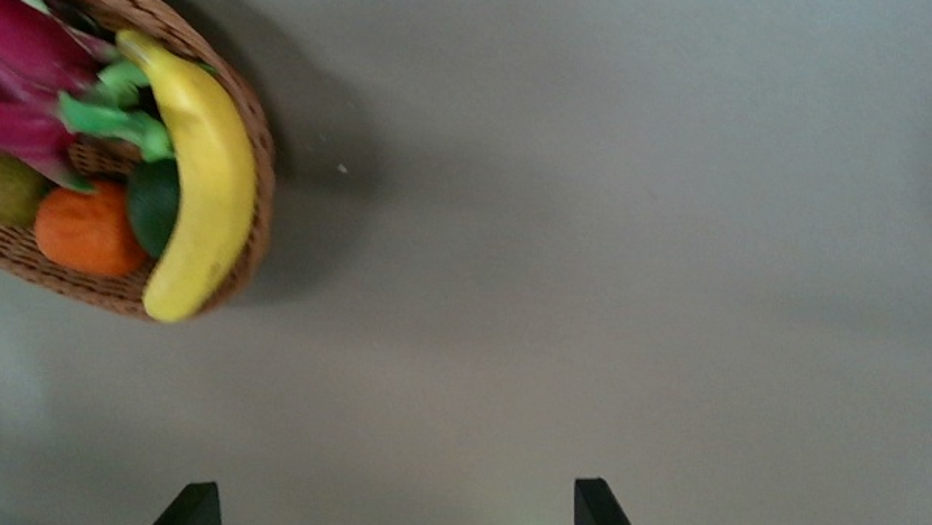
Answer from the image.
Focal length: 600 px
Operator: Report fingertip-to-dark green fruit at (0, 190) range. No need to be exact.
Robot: Around 41 cm to the dark green fruit at (0, 190).
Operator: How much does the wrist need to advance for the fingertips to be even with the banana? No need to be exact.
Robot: Around 18 cm to go.
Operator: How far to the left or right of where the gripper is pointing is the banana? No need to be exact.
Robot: About 11 cm left, I think.
